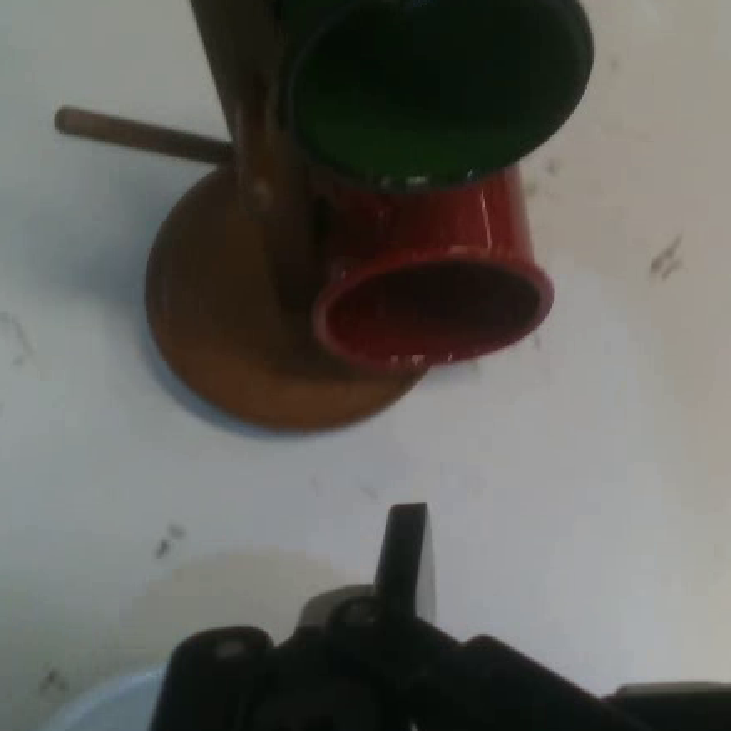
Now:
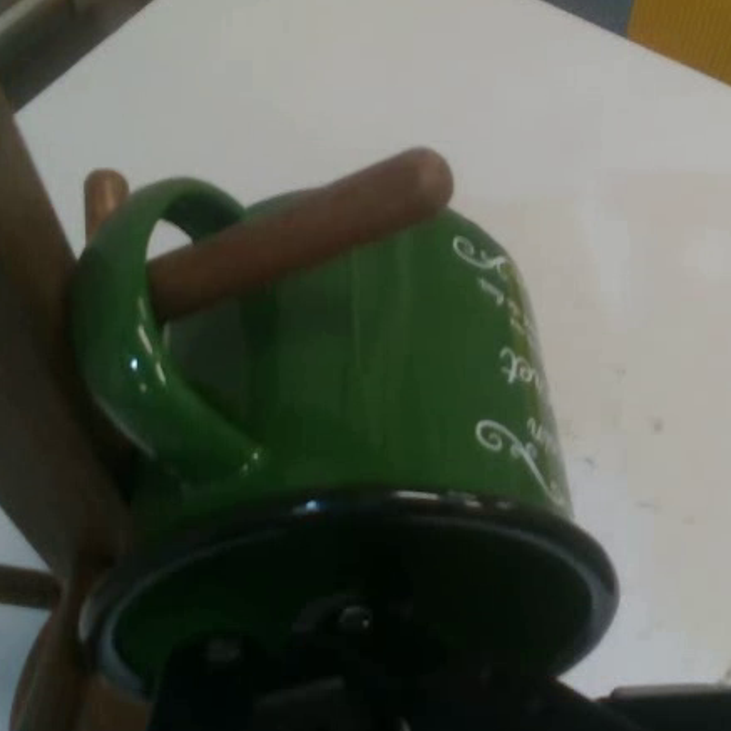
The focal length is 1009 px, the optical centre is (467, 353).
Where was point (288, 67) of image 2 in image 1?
out of view
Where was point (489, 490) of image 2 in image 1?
out of view
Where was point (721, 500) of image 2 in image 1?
[669, 124]
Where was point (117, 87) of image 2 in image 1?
out of view
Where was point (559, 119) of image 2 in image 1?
out of view
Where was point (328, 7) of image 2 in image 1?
out of view
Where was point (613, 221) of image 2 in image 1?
out of view
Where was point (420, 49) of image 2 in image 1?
out of view
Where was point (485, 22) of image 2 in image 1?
out of view
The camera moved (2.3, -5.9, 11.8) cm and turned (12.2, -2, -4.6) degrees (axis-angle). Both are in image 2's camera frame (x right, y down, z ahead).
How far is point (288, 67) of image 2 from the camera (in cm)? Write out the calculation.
In image 1: out of view, so can't triangulate
Depth ≈ 56.3 cm
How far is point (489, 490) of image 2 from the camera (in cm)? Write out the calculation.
In image 1: out of view, so can't triangulate
Depth ≈ 15.2 cm
